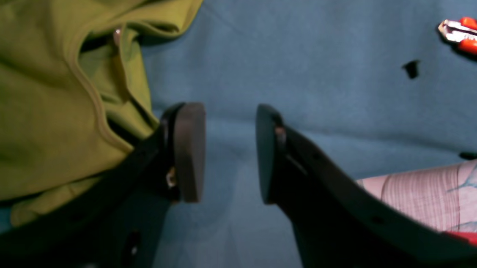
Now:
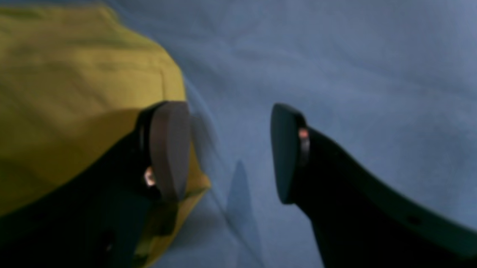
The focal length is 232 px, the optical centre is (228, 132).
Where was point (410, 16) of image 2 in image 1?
out of view
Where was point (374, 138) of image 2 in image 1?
out of view
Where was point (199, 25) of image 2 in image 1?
out of view
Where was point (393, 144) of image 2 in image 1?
out of view
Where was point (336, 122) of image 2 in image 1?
out of view
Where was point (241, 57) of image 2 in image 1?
out of view
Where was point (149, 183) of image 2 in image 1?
on the gripper
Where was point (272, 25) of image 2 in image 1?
out of view
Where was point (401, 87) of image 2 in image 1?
out of view
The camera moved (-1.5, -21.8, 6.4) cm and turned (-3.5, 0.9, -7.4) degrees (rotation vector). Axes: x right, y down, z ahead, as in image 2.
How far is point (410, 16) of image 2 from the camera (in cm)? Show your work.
Same point in image 1: out of view, so can't triangulate
Depth by eye ≈ 16.1 cm
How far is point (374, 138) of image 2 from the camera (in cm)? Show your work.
Same point in image 1: out of view, so can't triangulate
Depth by eye ≈ 15.6 cm
